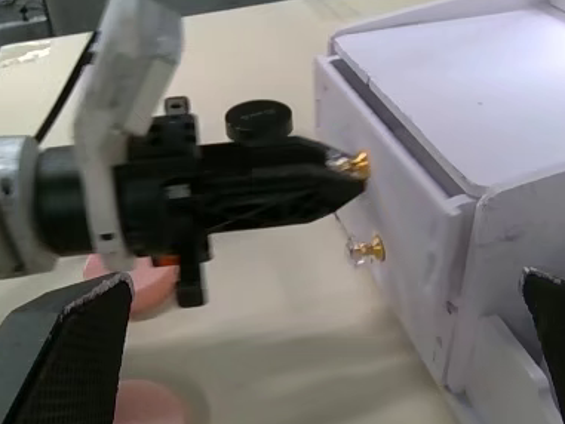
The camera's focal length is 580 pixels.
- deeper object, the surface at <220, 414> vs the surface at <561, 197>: the surface at <220, 414>
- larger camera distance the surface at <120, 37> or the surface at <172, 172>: the surface at <172, 172>
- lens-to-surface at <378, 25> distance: 0.315 m
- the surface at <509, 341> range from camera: 0.211 m
